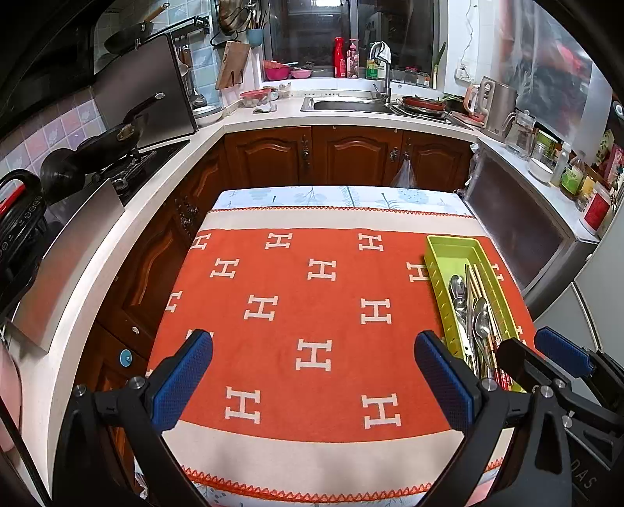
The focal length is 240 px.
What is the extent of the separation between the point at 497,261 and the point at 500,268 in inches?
0.80

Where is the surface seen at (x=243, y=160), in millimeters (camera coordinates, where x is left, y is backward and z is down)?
(285, -916, -438)

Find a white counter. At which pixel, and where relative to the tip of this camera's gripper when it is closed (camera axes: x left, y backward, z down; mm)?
(269, 116), offset (163, -680, -619)

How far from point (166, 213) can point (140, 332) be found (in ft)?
0.991

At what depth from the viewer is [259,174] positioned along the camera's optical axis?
0.968 meters

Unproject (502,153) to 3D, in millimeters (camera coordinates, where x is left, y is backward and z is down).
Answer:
(-734, -629, -426)

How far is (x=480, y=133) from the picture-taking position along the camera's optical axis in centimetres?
78.1

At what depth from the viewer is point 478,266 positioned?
0.374 metres

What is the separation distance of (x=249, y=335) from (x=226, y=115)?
102.7 centimetres

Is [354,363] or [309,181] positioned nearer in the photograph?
[354,363]

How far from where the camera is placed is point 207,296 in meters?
0.377

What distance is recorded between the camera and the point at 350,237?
458 millimetres

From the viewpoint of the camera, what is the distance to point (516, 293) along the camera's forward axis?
1.143 feet

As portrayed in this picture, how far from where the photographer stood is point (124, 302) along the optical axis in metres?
0.377

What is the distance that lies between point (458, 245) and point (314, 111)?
766 mm

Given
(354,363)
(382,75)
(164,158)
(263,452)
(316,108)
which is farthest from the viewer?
(382,75)

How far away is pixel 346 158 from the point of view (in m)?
0.913

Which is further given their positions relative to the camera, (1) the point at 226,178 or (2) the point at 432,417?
(1) the point at 226,178

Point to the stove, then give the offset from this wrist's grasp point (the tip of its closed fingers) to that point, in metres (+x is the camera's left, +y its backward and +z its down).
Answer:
(129,171), offset (0.552, -0.405, -0.317)
